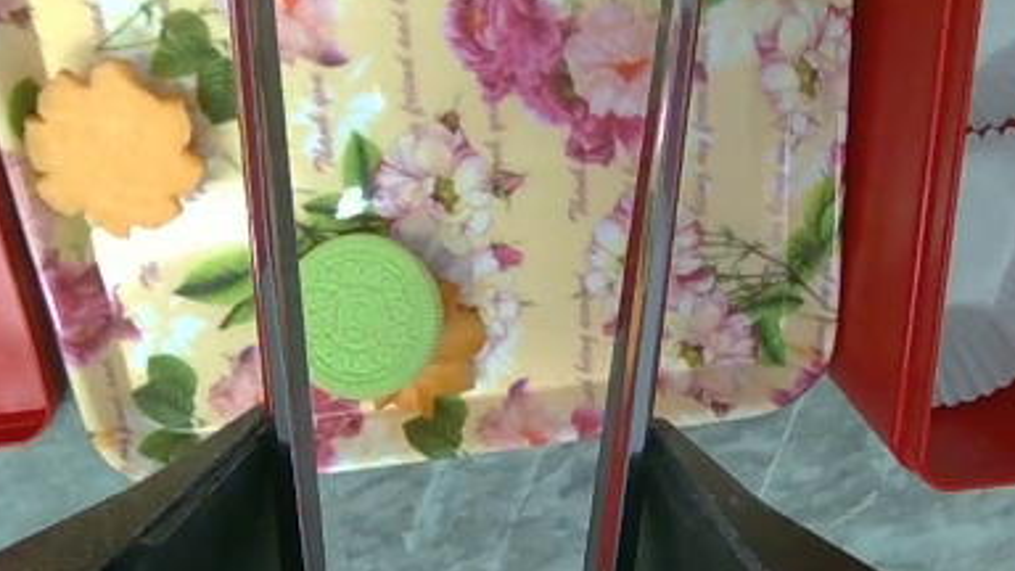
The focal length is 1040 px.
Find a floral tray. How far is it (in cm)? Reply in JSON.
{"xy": [469, 38], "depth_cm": 26.4}
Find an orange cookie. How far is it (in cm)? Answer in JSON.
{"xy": [112, 152], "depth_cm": 25.4}
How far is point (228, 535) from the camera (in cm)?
11.6
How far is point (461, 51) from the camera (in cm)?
26.6
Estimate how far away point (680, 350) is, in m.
0.310
